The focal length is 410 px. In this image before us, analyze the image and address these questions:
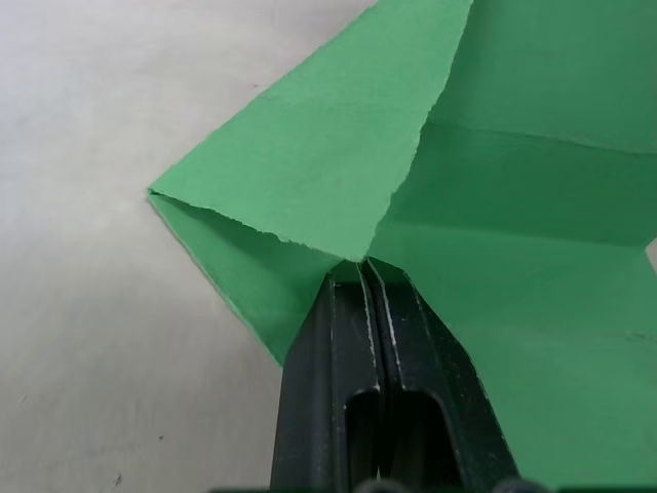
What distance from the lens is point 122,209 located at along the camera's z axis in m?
0.104

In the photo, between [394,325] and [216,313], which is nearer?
[394,325]

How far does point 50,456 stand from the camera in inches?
3.12

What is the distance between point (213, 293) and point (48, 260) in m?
0.040

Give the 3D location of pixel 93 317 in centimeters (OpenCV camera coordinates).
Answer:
(-5.4, 1.7, 9.2)

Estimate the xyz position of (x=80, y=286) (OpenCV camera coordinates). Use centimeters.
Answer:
(-5.8, 0.9, 9.4)

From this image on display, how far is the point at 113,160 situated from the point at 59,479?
7.6cm

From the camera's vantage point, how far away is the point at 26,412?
0.082 metres

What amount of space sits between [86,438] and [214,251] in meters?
0.047

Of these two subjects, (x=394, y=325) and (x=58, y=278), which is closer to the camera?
(x=394, y=325)

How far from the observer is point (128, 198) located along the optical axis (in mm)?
105

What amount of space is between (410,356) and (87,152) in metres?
0.101

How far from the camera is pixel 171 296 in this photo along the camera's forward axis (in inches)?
3.79

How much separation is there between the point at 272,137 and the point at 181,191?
1.05 inches

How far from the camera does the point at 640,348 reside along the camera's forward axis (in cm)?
11.4

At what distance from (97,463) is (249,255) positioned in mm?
53

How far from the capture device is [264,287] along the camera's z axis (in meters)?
0.096

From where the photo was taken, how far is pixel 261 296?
0.095 metres

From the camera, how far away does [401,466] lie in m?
0.062

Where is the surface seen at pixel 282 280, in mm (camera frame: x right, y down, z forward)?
(-11, 8, 96)
